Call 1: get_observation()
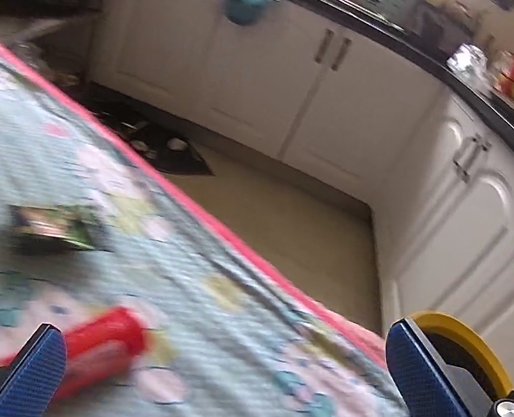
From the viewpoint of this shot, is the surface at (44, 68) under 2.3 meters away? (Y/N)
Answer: Y
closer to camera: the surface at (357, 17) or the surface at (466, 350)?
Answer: the surface at (466, 350)
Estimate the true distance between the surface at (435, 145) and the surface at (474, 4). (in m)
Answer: 0.95 meters
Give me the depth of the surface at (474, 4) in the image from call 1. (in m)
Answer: 1.50 meters
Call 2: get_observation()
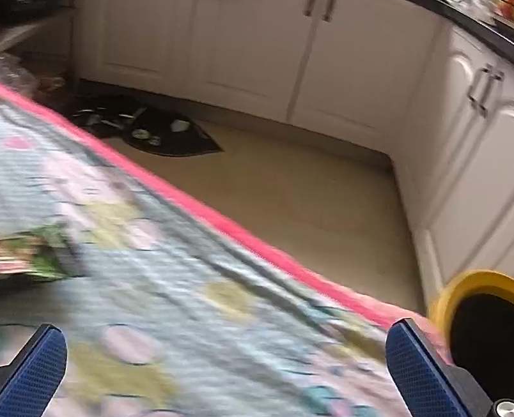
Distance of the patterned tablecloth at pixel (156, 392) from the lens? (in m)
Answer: 0.19 meters
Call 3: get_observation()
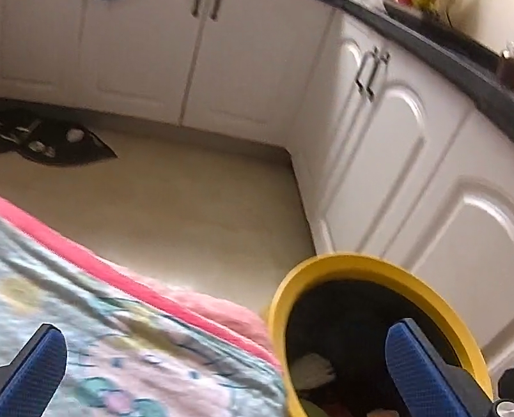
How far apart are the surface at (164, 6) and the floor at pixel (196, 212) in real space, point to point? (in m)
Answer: 0.70 meters
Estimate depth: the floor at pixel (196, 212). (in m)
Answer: 1.26 meters
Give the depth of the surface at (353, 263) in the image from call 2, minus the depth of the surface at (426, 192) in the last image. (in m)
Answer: 0.49 meters
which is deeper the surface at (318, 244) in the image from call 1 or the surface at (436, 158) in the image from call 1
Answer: the surface at (318, 244) in the image from call 1
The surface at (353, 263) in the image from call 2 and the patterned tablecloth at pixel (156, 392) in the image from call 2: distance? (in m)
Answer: 1.02 meters
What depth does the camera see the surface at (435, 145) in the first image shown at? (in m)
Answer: 1.21 meters
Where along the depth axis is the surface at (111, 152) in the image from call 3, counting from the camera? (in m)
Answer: 1.36 meters
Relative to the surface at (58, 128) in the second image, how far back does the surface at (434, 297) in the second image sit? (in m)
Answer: 0.57 meters
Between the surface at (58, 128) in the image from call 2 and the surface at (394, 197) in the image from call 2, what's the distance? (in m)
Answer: 1.31 meters
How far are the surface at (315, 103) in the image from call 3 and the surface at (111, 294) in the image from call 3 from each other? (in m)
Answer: 1.17 meters
